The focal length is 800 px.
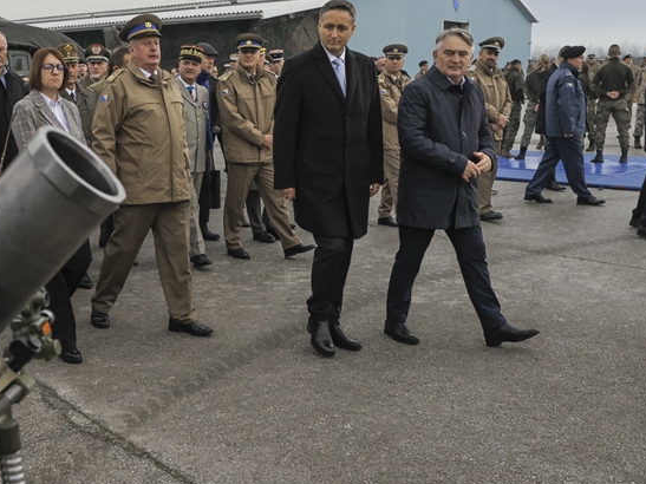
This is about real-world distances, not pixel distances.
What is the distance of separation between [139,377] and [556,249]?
492 centimetres

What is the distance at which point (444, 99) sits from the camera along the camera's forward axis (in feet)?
17.0

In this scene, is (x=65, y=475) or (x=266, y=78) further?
(x=266, y=78)

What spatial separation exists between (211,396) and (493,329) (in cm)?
186

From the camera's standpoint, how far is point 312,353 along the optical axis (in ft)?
16.5

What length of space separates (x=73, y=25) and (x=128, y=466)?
2281cm

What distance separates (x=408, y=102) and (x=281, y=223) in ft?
9.06

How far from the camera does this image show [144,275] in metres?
6.95

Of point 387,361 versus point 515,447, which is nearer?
point 515,447

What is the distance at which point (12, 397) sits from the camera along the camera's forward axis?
1.31 metres

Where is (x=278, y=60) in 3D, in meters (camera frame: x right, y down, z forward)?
(-0.63, -2.49, 10.99)

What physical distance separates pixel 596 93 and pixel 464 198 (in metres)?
10.3

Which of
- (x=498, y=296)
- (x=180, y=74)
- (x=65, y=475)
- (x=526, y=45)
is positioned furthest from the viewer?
(x=526, y=45)

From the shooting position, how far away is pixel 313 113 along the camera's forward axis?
506cm

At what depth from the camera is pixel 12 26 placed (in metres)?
17.6

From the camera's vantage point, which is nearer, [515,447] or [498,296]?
[515,447]

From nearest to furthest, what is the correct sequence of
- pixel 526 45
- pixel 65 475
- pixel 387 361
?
pixel 65 475, pixel 387 361, pixel 526 45

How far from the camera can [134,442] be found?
3.68 meters

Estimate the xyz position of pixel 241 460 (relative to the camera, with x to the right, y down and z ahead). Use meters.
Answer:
(-0.37, 0.97, 3.55)

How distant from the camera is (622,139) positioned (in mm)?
14843

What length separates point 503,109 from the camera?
1094 centimetres

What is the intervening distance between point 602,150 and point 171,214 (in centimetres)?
1288

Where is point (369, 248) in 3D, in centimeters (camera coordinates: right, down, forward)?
(43, 6, 823)
